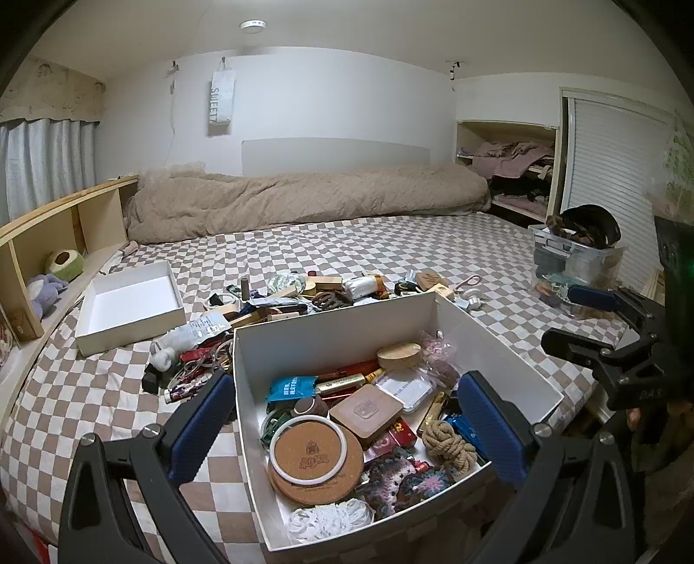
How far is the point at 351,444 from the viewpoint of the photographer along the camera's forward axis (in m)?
0.247

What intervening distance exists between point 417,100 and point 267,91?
912 mm

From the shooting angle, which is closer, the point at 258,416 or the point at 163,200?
the point at 258,416

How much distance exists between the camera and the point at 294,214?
1110 millimetres

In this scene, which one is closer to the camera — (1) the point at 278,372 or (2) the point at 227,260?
(1) the point at 278,372

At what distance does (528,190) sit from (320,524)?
5.848 ft

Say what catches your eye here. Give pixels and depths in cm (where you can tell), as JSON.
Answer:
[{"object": "rolled beige duvet", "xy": [303, 203], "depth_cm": 112.3}, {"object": "white open box", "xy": [338, 334], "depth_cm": 37.1}, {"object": "clear bin", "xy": [572, 260]}, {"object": "brown case", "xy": [367, 410], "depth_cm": 29.7}]

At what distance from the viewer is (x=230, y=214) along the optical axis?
1019 mm

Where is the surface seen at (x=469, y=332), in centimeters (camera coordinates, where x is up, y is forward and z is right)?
(-4.9, 34.3, 17.6)

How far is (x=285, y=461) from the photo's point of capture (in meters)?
0.234

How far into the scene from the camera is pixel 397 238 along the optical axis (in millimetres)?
991

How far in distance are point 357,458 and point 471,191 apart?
4.841ft

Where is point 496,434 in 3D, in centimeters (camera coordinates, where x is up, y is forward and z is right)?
(-4.7, 7.3, 5.3)

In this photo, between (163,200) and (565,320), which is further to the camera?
(163,200)

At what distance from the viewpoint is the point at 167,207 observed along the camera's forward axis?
89.1 cm

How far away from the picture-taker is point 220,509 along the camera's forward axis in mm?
197

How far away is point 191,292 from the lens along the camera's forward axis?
0.620 meters

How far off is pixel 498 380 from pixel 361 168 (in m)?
1.411
